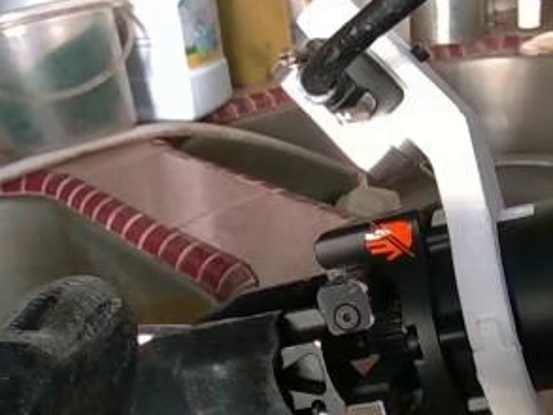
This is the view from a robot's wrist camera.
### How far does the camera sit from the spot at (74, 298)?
Estimated at 0.095 m.

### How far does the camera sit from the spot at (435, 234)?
Estimated at 0.183 m.

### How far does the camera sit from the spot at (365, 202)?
Estimated at 0.698 m.

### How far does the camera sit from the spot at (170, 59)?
Estimated at 0.581 m.

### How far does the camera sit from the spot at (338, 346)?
Estimated at 0.179 m.

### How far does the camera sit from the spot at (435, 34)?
Estimated at 0.777 m.

